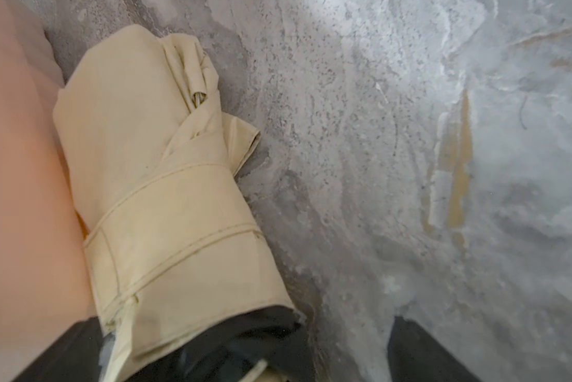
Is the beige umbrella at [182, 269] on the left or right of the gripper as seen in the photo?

Left, no doubt.

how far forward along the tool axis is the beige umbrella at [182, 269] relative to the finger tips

Approximately 20 millimetres.

